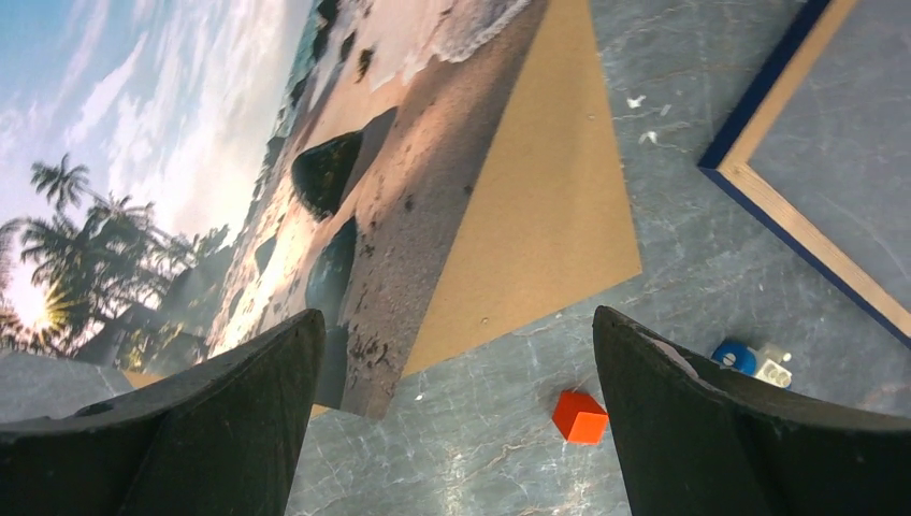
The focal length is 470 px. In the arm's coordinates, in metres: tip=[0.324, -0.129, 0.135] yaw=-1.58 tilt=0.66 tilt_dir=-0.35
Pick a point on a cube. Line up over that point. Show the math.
Cube: pixel (580, 416)
Spot straight below the gripper: (403, 238)
Error right in the image ≈ 0.112 m
Error up in the image ≈ -0.126 m
Image right, in the arm's axes = (cos(yaw), sin(yaw)) = (cos(-1.58), sin(-1.58)) = (-0.009, -1.000)
Image up, in the arm's axes = (-sin(yaw), cos(yaw)) = (1.000, -0.009)
Move = error right * image right + error up * image up = 0.112 * (-0.009, -1.000) + (-0.126) * (1.000, -0.009) = (-0.127, -0.111) m
New position = tip + move = (0.324, -0.129) + (-0.127, -0.111) = (0.197, -0.240) m
Length of the move = sqrt((-0.127)^2 + (-0.111)^2) = 0.169 m
Lined up before the move (within 0.02 m)? 0.169 >= 0.02, so no
